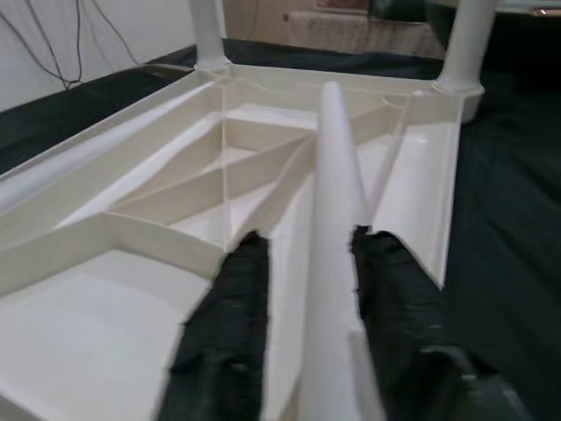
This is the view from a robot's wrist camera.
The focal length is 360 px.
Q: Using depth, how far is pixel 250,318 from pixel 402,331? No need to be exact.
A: 28 mm
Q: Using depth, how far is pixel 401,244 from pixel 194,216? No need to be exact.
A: 193 mm
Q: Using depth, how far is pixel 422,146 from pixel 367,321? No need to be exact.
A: 286 mm
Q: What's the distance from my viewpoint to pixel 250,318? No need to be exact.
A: 66 mm
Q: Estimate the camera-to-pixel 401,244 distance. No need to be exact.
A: 86 mm
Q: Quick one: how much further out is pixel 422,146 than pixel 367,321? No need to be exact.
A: 249 mm
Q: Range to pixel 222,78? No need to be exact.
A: 426 mm
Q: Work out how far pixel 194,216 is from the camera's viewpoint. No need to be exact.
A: 256 mm
